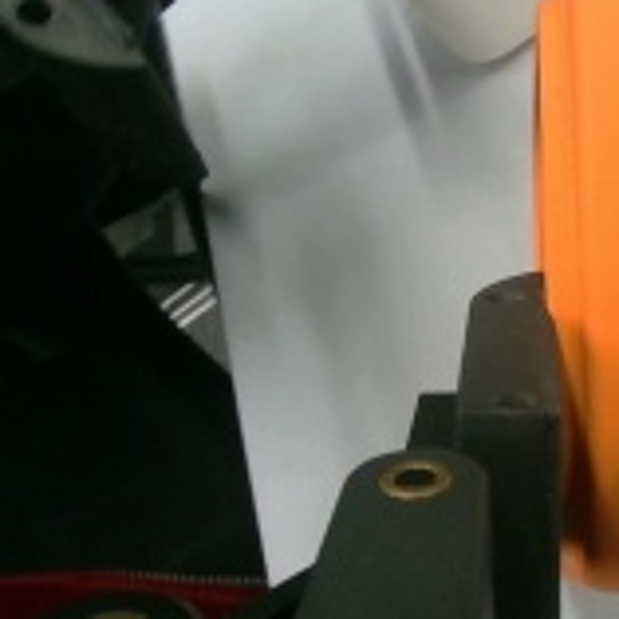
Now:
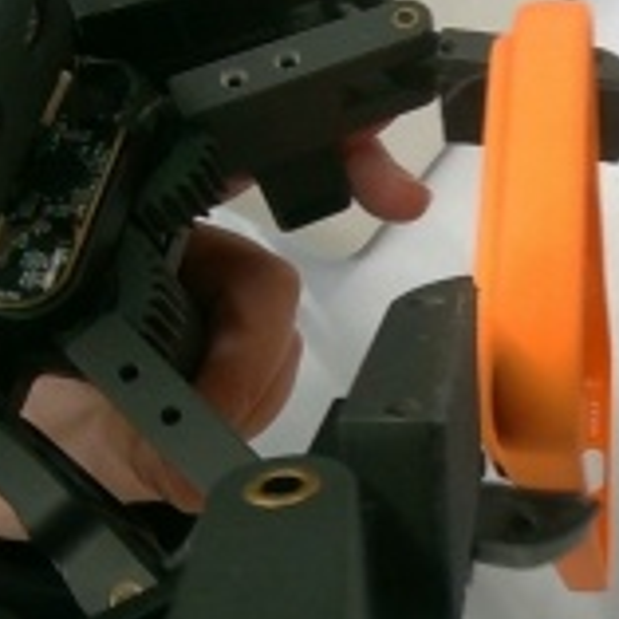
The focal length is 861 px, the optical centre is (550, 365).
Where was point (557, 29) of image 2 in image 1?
moved
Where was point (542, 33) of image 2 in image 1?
moved
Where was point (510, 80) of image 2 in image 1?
moved
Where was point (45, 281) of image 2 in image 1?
out of view
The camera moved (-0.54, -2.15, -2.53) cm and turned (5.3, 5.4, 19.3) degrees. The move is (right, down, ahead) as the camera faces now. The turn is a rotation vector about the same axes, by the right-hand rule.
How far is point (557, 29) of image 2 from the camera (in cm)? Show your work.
Match in image 1: it moved, so can't triangulate
Depth ~ 12.5 cm
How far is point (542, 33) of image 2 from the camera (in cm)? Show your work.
Match in image 1: it moved, so can't triangulate
Depth ~ 12.5 cm
